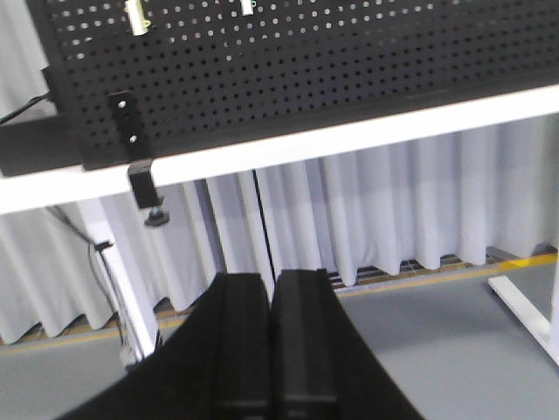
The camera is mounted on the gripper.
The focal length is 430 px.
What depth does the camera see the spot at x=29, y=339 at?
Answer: 153.9 centimeters
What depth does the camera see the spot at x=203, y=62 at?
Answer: 55.6 centimeters
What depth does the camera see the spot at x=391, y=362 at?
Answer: 123.5 centimeters
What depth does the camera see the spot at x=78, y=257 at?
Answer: 142.4 centimeters
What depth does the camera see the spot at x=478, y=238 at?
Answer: 150.6 centimeters
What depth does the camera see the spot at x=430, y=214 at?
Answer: 145.6 centimeters
